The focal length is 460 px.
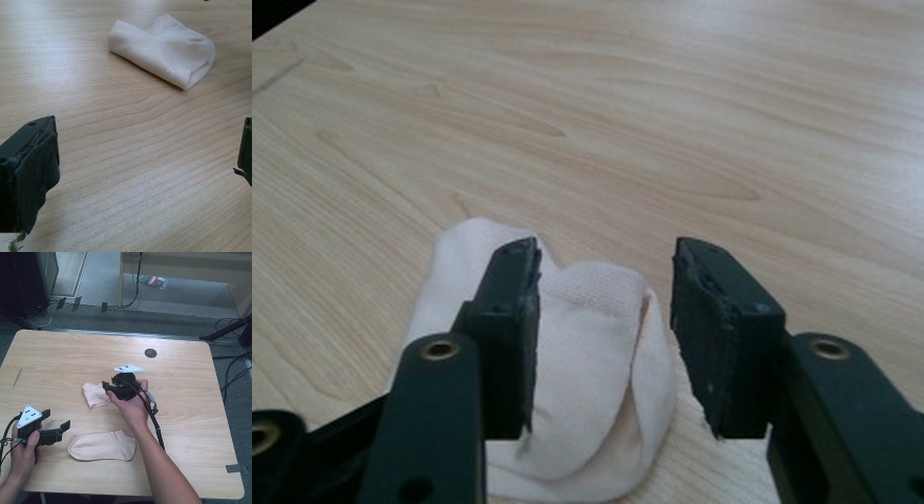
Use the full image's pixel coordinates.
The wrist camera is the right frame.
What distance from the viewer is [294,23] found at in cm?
35.8

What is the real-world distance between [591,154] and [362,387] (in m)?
0.139

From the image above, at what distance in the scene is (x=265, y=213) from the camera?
0.229 meters

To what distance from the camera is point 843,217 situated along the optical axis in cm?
17.8

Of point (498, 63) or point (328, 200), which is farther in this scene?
point (498, 63)

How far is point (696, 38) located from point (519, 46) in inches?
4.22

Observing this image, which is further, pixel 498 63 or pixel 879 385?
pixel 498 63

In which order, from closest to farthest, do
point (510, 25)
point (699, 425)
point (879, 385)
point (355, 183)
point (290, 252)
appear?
point (879, 385), point (699, 425), point (290, 252), point (355, 183), point (510, 25)

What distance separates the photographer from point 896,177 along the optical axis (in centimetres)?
18.5

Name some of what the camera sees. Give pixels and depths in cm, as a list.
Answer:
- folded sock (589,347): 13.9 cm

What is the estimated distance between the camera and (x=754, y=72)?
0.235 metres

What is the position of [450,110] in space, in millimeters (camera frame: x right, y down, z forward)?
(-79, -81, 257)

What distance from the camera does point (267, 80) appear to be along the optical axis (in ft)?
1.019

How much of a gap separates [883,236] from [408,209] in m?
0.200

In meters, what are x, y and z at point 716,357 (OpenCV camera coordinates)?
(0.022, 0.018, 0.078)

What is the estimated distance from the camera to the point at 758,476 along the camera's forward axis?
13.2 centimetres

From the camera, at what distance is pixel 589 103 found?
24.1 cm

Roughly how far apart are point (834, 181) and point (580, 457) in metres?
0.147
